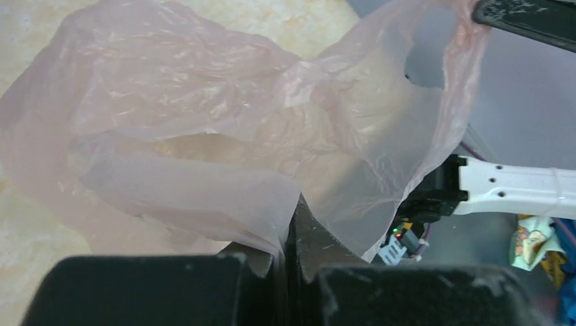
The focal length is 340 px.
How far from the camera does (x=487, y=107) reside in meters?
0.665

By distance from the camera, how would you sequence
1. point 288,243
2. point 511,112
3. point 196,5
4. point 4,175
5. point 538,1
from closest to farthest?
point 288,243, point 538,1, point 4,175, point 196,5, point 511,112

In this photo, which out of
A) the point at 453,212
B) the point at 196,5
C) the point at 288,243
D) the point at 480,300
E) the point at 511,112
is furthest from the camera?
the point at 511,112

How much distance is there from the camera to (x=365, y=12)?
2.175ft

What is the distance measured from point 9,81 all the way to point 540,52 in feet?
2.503

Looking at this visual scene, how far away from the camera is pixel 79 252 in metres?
0.359

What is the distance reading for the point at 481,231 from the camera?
0.642 meters

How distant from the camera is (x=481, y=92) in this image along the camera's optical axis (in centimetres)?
65.4

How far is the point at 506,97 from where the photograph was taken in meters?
0.629

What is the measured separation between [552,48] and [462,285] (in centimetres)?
68.3

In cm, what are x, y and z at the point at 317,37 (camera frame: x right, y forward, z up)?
(5.3, 59.3, 22.4)

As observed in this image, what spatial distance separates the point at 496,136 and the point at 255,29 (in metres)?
0.535

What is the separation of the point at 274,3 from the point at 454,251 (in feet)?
1.766

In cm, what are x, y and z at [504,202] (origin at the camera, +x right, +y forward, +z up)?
(26.2, 40.2, -4.8)

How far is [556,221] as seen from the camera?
662 millimetres

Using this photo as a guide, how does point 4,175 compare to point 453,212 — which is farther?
point 453,212

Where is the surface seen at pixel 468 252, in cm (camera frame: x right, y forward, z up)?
(32.9, 61.1, -16.3)

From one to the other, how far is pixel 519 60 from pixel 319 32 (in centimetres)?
35.5

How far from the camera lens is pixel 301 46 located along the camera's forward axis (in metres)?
0.572

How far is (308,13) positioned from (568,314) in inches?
28.92

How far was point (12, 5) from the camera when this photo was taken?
1.281 ft

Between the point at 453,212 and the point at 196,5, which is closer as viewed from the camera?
the point at 453,212

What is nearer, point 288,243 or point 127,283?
point 127,283
